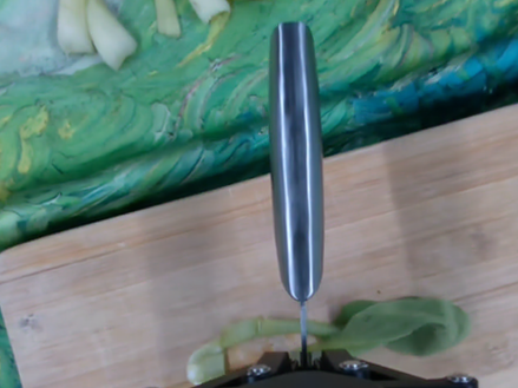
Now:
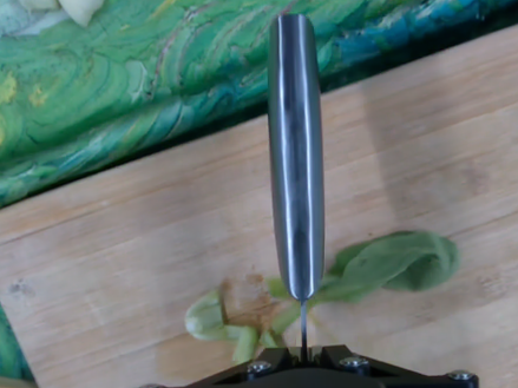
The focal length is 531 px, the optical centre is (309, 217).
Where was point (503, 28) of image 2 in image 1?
[512, 104]
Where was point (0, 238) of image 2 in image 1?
[17, 271]
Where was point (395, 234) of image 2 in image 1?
[404, 298]
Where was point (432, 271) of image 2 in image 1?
[438, 339]
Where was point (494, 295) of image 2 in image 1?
[502, 364]
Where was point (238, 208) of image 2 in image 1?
[250, 257]
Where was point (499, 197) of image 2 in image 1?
[507, 263]
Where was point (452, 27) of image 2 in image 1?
[464, 100]
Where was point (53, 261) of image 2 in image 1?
[65, 297]
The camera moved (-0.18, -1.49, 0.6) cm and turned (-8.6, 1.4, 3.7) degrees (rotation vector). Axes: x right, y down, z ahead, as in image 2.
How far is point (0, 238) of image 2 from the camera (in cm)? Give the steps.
Same point in image 1: (17, 271)
Lens distortion: small
Corrected for the turn = (17, 271) rotated by (8.6, -1.4, -3.7) degrees = (3, 211)
Shift in y = 211 - 238 = -27 px
Pixels from centre = 211 - 217 = -6 px
Depth = (focal length * move down - pixels from centre * move ahead) / shift = (531 * (-1.49) - (-6) * 0.6) / (-27) = (-791.19 - (-3.6)) / (-27) = -787.59 / (-27) = 29.2 cm
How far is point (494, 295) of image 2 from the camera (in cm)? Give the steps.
Same point in image 1: (502, 364)
Lens distortion: small
Corrected for the turn = (502, 364) rotated by (8.6, -1.4, -3.7) degrees = (489, 268)
Shift in y = 268 - 295 = -27 px
Pixels from centre = 268 - 217 = 51 px
Depth = (focal length * move down - pixels from centre * move ahead) / shift = (531 * (-1.49) - 51 * 0.6) / (-27) = (-791.19 - 30.6) / (-27) = -821.79 / (-27) = 30.4 cm
